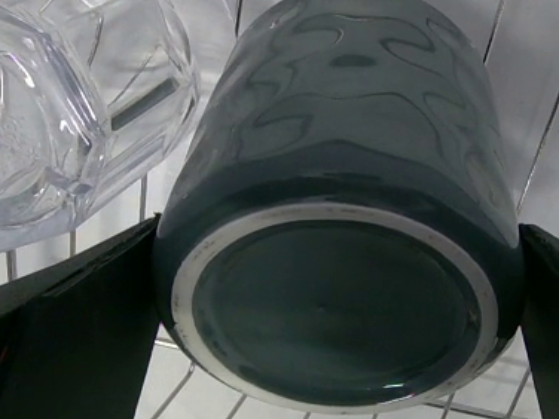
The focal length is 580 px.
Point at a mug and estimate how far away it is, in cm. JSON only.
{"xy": [345, 146], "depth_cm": 11.1}
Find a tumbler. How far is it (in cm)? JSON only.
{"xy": [26, 101], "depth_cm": 13.0}
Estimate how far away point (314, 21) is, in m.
0.156
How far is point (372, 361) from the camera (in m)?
0.128
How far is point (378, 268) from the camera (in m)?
0.114
